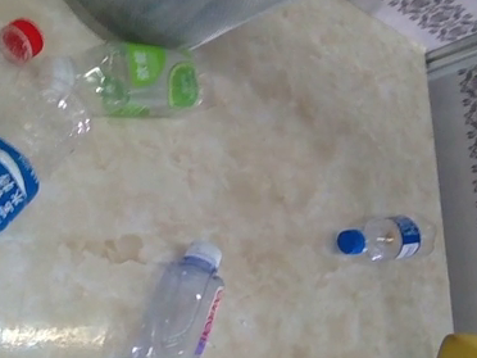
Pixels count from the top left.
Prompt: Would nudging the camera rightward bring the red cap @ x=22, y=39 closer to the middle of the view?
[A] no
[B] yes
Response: A

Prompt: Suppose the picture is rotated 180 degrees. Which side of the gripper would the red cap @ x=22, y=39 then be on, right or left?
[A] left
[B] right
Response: B

